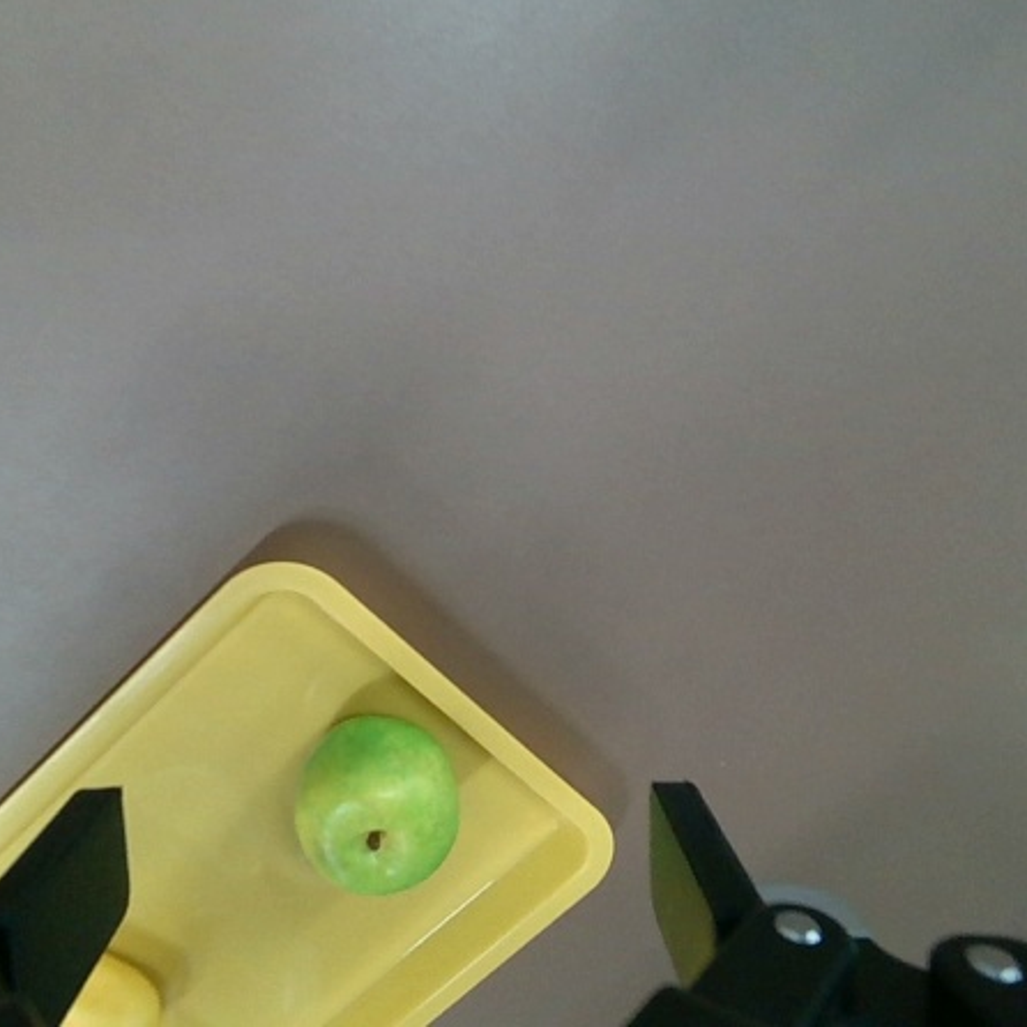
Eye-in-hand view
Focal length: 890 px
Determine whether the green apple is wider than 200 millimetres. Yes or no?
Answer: No.
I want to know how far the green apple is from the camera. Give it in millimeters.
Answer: 409 millimetres.
